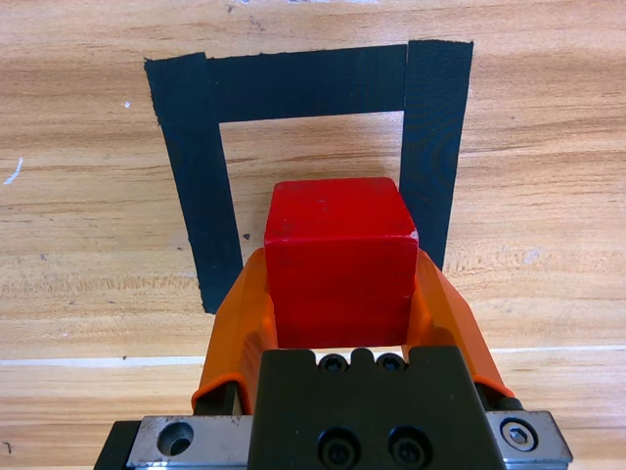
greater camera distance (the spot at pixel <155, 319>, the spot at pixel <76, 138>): spot at pixel <155, 319>
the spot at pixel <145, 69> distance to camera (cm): 12.2
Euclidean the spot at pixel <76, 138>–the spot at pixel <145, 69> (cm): 3.7
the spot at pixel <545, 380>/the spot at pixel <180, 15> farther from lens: spot at pixel <545, 380>
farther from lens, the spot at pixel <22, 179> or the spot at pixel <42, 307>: spot at pixel <42, 307>
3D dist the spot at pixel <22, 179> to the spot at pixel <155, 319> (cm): 7.6
